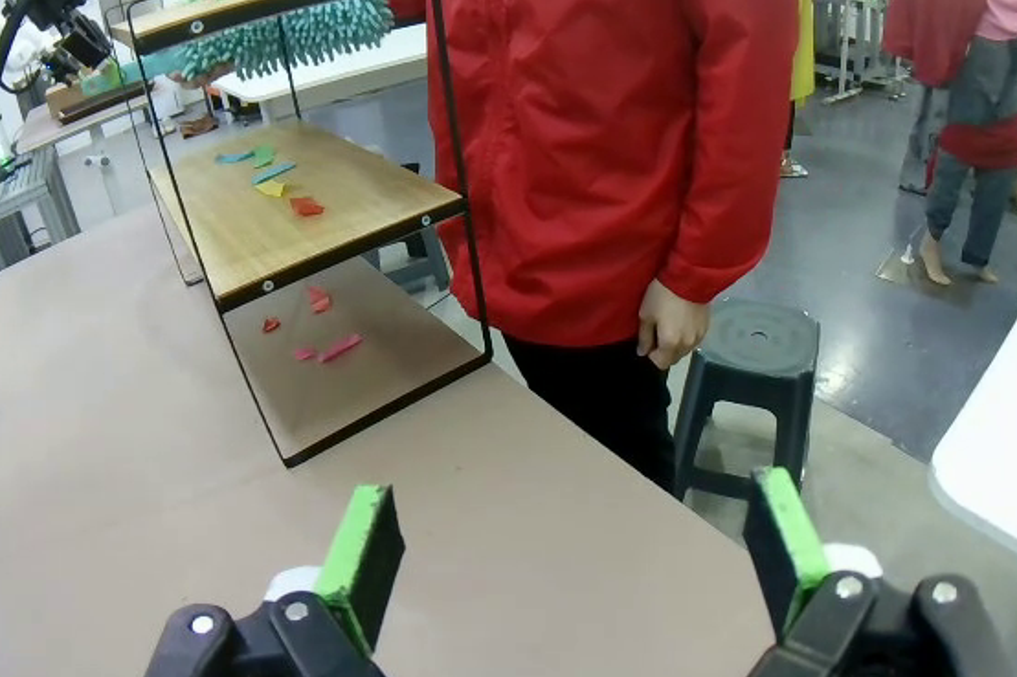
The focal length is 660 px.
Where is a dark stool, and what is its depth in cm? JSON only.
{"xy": [755, 358], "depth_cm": 126.8}
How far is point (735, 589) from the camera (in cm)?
37.6
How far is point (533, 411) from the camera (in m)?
0.537
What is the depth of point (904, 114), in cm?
381.9
